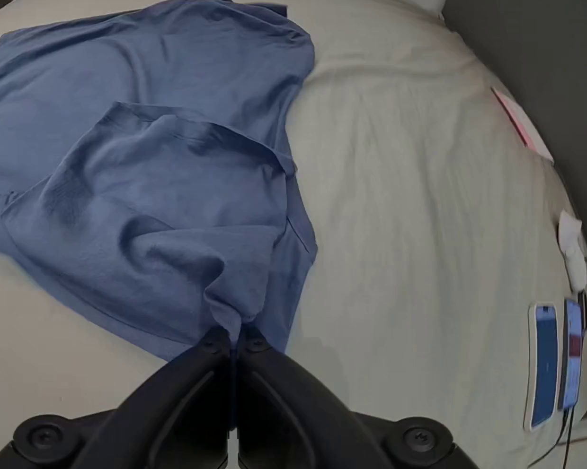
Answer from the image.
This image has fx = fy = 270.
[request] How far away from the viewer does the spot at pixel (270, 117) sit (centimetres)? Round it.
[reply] 25 centimetres
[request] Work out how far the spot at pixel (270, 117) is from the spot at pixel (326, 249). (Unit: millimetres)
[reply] 143 millimetres
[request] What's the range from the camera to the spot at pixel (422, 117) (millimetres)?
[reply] 332 millimetres
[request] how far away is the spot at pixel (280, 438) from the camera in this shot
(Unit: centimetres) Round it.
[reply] 6 centimetres
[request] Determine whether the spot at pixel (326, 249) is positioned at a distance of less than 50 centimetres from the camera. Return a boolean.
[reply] true
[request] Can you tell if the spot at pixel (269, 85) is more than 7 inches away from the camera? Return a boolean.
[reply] true
